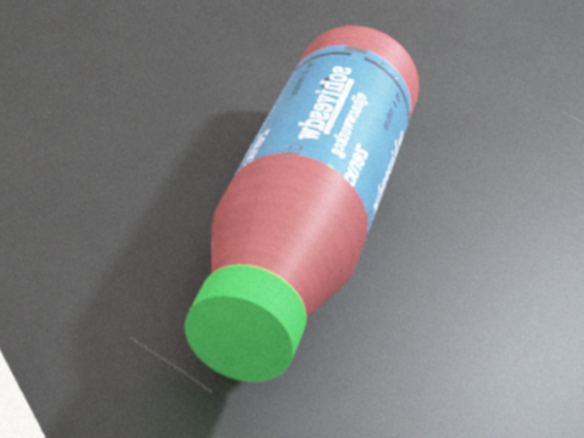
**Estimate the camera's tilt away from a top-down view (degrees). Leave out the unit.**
50

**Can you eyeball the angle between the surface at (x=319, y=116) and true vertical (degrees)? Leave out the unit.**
74

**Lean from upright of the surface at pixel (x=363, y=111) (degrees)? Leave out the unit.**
75

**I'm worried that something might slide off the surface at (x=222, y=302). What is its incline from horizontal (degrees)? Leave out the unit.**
89

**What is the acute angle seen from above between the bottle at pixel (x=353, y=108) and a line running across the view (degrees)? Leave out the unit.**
74

